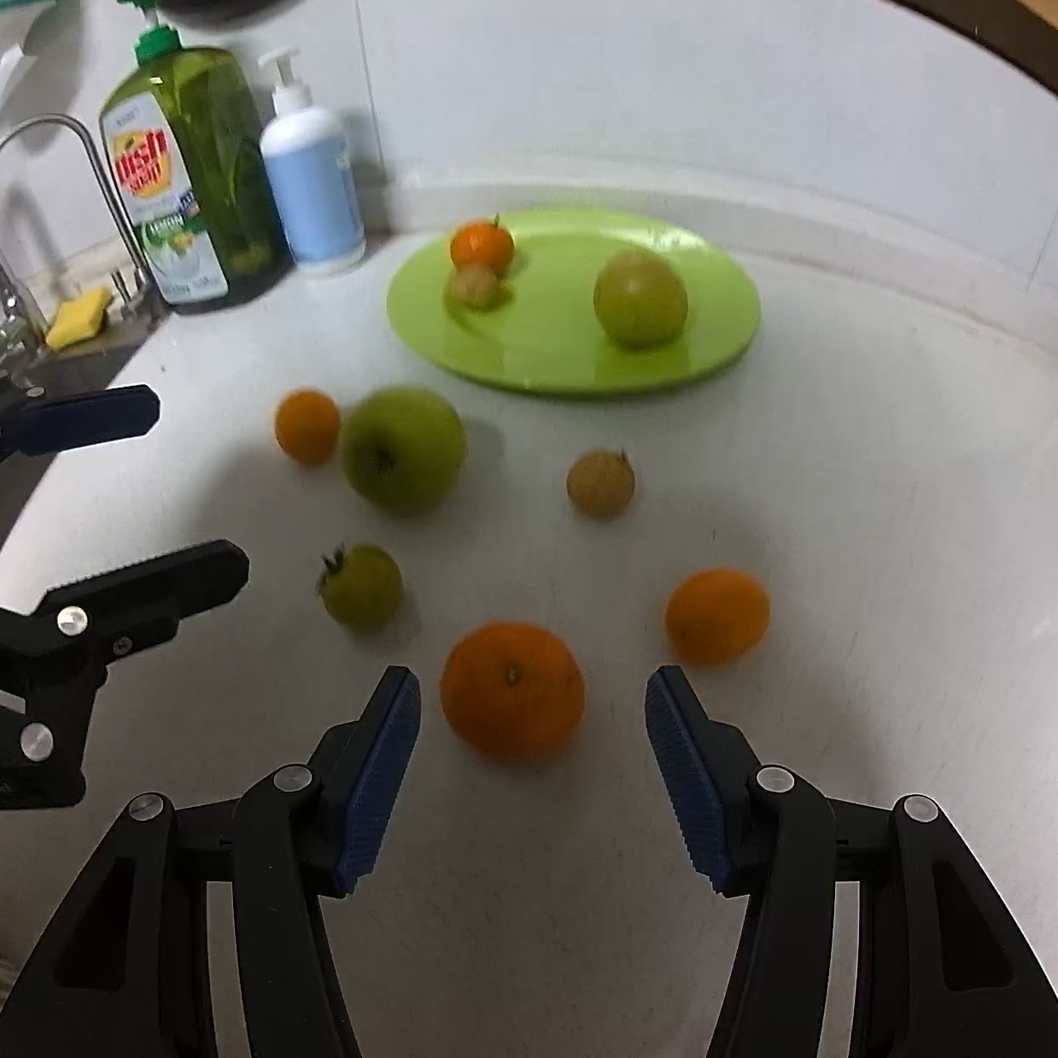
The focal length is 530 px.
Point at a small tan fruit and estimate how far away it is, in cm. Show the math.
Pixel: (599, 477)
Edges: (566, 485), (634, 485)
Size in pixels = 634 - 566 = 68 px
True size: about 2.6 cm
Depth = focal length * true size / size in pixels = 530 * 2.6 / 68 = 20.3 cm
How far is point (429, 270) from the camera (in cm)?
30.4
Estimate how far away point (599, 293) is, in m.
0.247
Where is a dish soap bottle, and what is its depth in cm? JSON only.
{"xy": [304, 146], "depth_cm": 25.4}
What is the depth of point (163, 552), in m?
0.209
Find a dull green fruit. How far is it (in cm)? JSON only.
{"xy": [361, 581], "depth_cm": 16.9}
